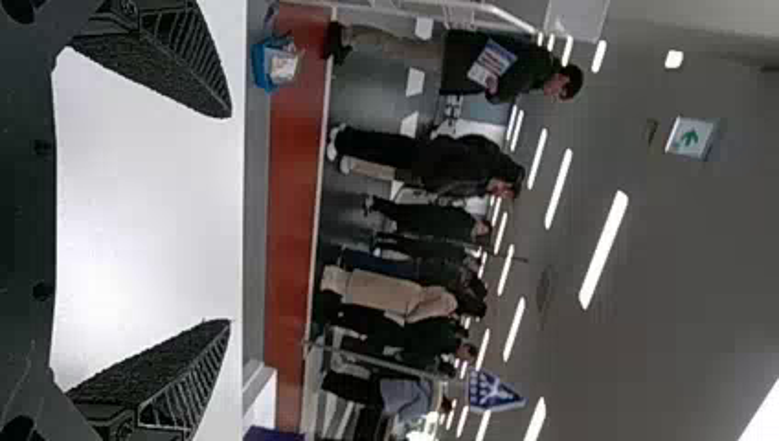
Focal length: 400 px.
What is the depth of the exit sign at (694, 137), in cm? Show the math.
Actual size ≈ 26.2 cm
Opposite edges: (670, 132), (711, 141)
Apparent size = √((711 - 670)² + (141 - 132)²) = 42 px
Distance from the camera = focal length × actual size / apparent size = 400 × 26.2 / 42 = 249.5 cm
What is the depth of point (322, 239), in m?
3.73
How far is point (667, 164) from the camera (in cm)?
320.1
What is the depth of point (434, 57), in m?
2.84
